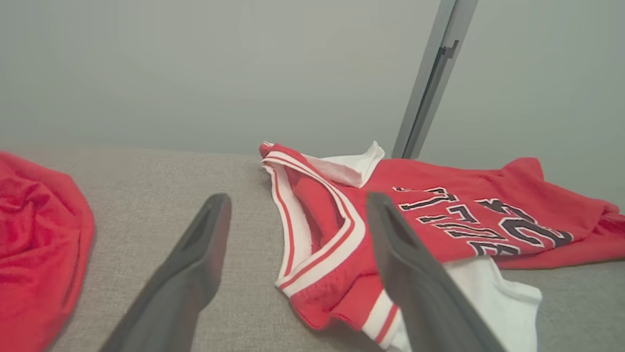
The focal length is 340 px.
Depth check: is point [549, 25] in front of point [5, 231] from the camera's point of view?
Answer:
No
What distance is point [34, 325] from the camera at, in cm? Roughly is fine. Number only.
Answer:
17
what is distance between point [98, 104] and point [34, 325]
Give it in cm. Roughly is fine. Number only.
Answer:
51
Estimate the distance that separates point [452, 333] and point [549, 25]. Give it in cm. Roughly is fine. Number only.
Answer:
82
